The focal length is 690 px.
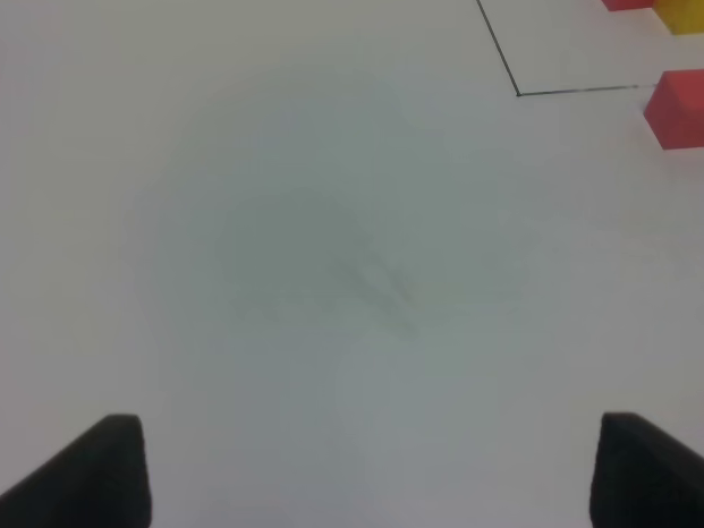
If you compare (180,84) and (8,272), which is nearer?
(8,272)

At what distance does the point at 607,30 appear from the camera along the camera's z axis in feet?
1.96

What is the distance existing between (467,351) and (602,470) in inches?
11.26

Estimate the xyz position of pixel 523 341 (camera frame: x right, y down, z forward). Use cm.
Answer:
(10.1, 4.6, 40.6)

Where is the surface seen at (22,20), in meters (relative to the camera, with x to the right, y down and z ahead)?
(-0.254, -0.187, 0.537)

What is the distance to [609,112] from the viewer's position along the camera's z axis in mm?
534

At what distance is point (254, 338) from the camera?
1.289ft

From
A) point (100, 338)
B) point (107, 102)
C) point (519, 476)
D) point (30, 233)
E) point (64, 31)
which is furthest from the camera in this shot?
point (64, 31)

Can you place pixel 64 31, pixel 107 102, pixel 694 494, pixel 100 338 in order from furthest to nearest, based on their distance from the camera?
pixel 64 31
pixel 107 102
pixel 100 338
pixel 694 494

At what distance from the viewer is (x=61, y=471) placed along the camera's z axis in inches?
3.95

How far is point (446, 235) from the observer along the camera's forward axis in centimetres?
44.9

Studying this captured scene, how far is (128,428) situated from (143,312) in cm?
29.4

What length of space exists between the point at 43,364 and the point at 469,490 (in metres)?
0.23

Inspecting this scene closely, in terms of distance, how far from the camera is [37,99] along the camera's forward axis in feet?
1.61

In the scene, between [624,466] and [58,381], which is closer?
[624,466]

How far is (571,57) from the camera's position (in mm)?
570

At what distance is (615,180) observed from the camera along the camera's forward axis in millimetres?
491

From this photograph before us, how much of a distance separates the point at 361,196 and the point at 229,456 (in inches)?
7.63

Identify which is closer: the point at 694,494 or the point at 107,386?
the point at 694,494

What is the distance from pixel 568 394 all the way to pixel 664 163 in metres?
0.22

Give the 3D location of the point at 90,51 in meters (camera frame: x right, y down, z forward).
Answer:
(-0.196, -0.159, 0.523)

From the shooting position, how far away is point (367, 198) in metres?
0.46

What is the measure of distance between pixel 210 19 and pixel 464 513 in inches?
16.59
